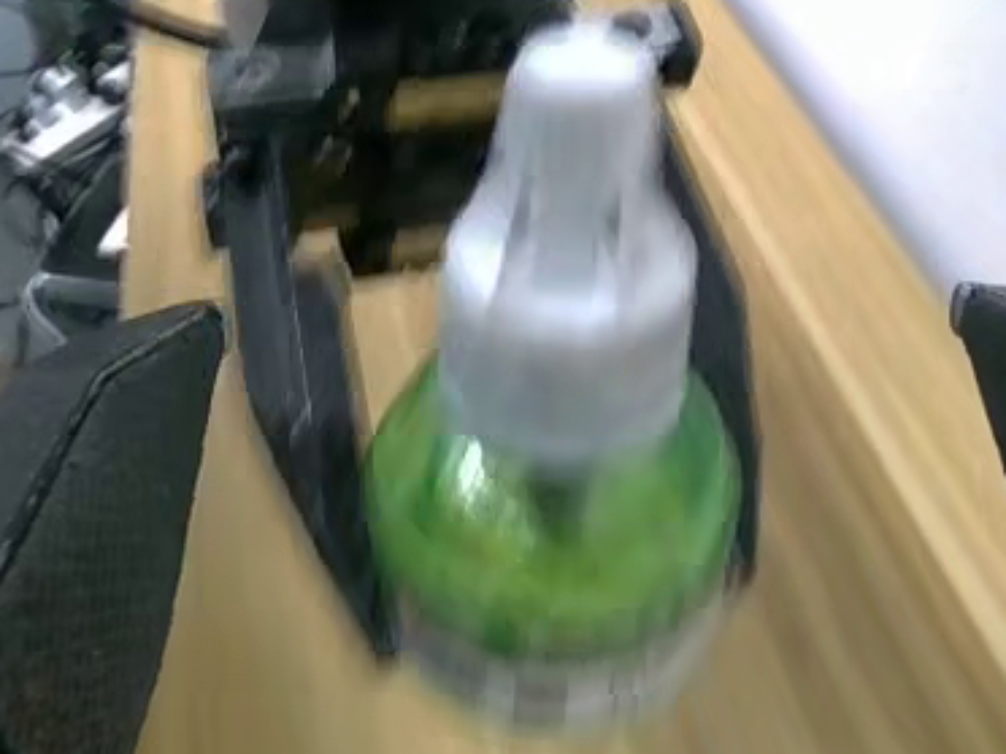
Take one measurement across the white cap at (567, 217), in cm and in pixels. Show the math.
Real size ≈ 4.4 cm
Endpoints: (567, 28), (567, 466)
Size in pixels = 466 − 28 = 438 px
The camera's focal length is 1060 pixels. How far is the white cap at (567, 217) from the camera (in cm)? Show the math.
Distance from the camera = focal length × real size ÷ size in pixels = 1060 × 4.4 ÷ 438 = 10.6 cm
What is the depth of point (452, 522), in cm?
11.2
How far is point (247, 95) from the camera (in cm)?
14.8
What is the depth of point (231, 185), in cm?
15.0
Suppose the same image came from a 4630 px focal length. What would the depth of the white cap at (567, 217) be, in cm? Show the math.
Distance from the camera = focal length × real size ÷ size in pixels = 4630 × 4.4 ÷ 438 = 46.5 cm
